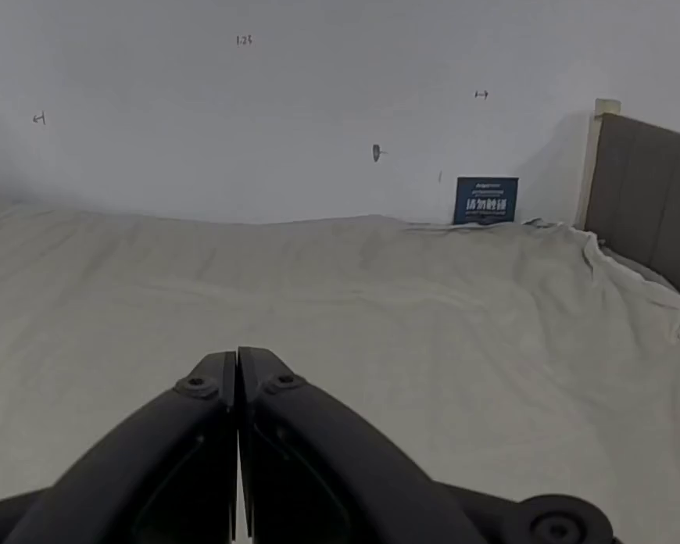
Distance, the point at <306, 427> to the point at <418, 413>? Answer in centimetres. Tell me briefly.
Looks like 50.0 centimeters.
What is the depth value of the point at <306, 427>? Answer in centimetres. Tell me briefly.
8.0 centimeters.
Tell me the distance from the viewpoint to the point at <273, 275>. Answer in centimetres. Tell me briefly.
It's about 84.9 centimeters away.
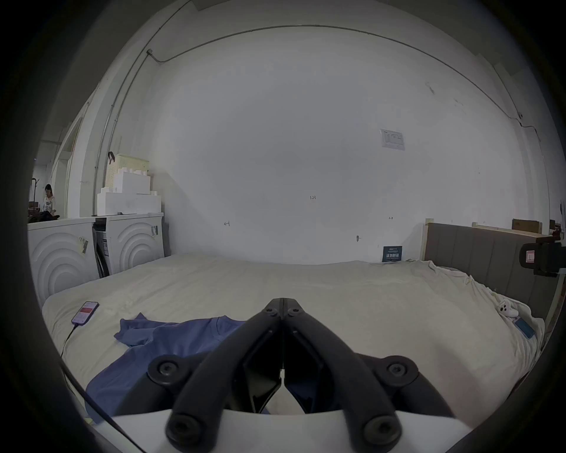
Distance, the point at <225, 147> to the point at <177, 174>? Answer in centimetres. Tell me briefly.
Looks like 53.0 centimeters.
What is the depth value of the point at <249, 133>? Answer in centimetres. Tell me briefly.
116.0 centimeters.
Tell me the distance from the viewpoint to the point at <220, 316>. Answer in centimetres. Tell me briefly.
It's about 42.9 centimeters away.
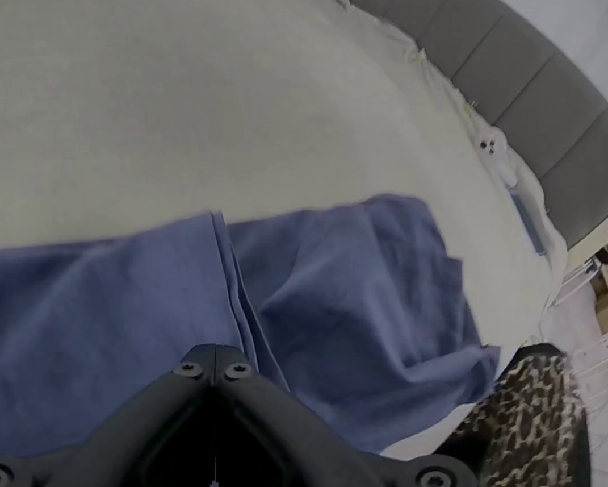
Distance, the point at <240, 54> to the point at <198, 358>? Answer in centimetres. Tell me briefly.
Looks like 35.2 centimeters.
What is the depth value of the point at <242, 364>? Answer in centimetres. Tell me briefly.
9.4 centimeters.
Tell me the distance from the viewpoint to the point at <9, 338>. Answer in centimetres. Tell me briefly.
It's about 9.2 centimeters away.
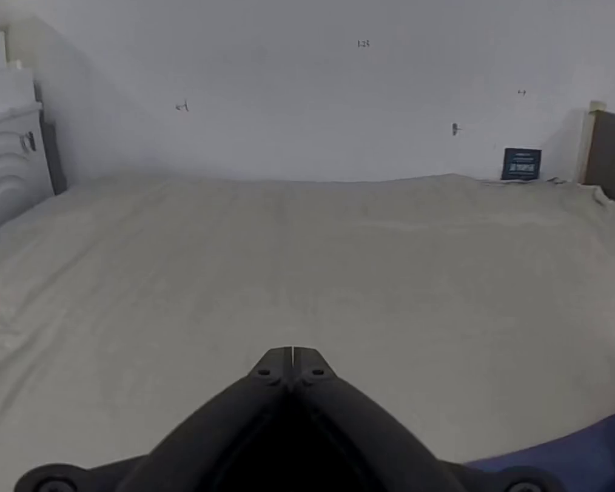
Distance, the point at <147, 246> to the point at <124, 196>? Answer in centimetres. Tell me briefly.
Looks like 39.2 centimeters.
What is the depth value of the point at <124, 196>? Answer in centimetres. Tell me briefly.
98.1 centimeters.
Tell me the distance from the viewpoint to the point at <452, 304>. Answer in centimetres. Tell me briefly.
It's about 54.6 centimeters away.
